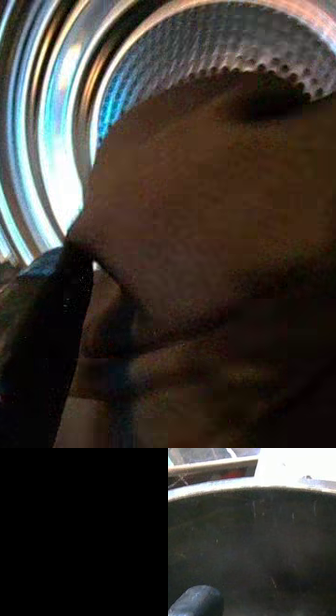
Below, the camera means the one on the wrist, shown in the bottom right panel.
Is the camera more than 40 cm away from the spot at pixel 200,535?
No.

